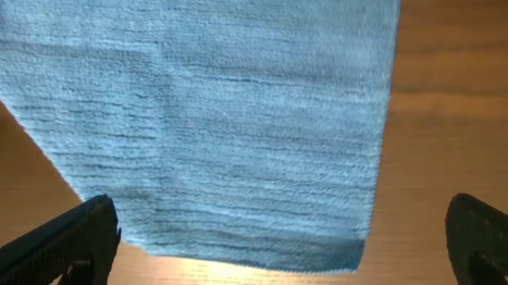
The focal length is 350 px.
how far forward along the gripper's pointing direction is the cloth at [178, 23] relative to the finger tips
~16.7 centimetres.
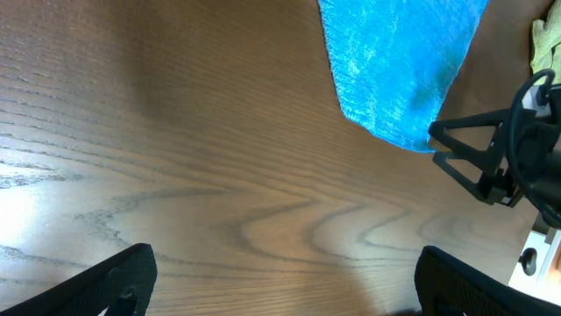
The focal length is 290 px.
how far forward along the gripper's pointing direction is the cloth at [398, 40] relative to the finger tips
~28.1 centimetres.
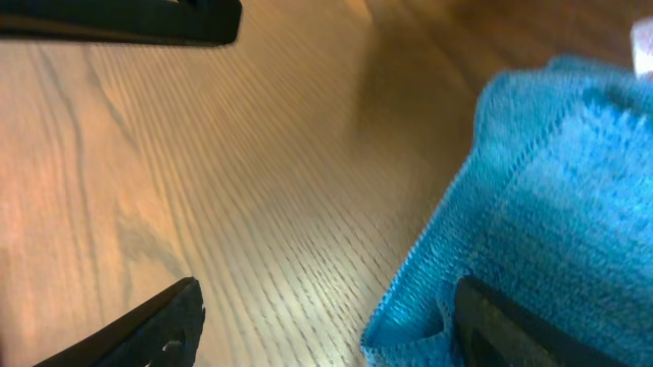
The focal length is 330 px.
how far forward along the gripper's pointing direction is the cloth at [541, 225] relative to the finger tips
~2.8 centimetres.
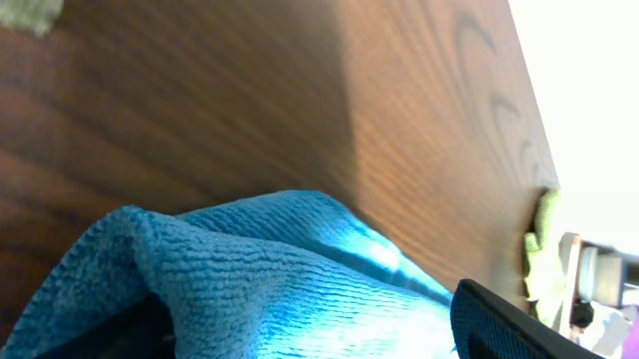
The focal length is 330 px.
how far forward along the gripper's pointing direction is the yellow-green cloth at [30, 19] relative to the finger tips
~0.8 centimetres.
